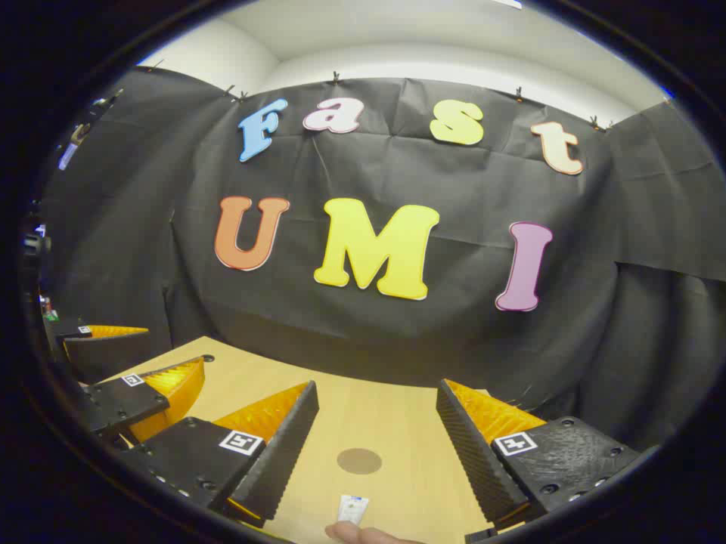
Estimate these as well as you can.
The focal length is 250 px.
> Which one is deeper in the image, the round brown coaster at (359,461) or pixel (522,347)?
pixel (522,347)
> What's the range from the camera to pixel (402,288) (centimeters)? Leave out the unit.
71.9
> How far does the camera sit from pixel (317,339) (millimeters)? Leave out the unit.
784
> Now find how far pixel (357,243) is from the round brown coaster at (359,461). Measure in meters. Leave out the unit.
0.682
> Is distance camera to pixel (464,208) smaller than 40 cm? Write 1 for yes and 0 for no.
0
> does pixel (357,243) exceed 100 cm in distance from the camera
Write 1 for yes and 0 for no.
0
